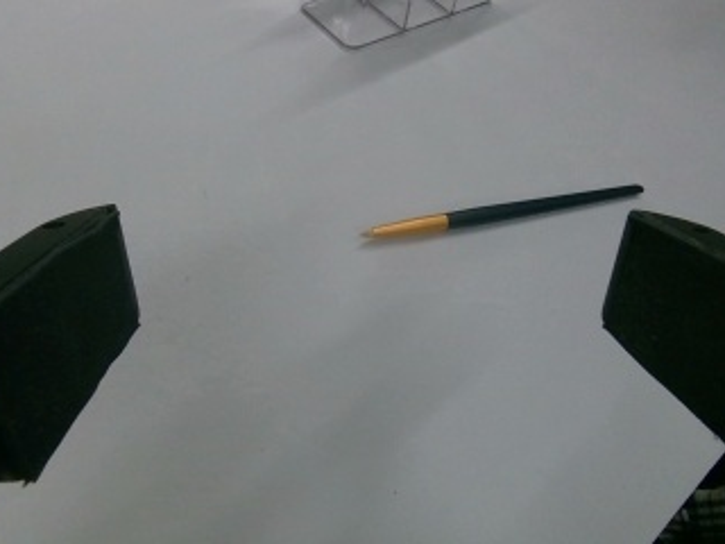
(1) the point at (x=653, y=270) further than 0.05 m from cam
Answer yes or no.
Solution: Yes
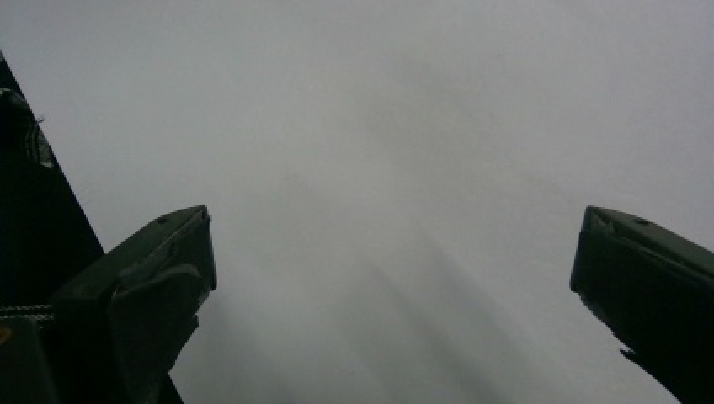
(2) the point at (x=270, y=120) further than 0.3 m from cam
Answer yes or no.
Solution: No
